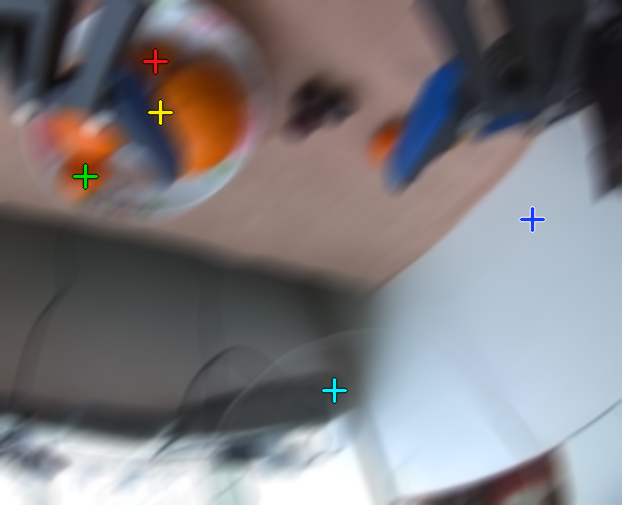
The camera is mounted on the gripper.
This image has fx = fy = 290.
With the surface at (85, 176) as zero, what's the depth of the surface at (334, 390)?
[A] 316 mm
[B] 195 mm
A
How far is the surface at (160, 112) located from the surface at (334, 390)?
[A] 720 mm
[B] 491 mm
B
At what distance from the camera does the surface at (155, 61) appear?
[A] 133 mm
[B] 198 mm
A
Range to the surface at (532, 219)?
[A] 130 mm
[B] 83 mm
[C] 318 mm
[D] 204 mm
C
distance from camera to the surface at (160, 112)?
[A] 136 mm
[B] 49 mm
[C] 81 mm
C
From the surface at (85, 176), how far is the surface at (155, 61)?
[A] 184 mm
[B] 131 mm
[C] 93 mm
C
